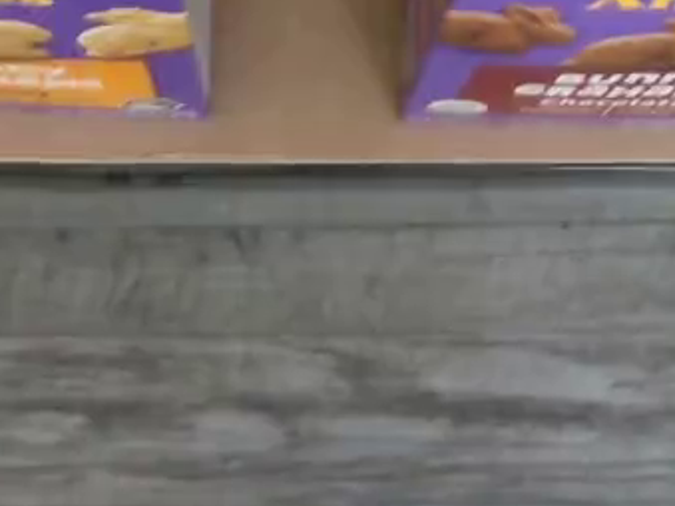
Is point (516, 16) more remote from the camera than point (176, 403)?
No
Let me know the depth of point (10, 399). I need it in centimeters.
51.1
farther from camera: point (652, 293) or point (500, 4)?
point (652, 293)
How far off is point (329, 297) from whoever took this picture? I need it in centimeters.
52.6
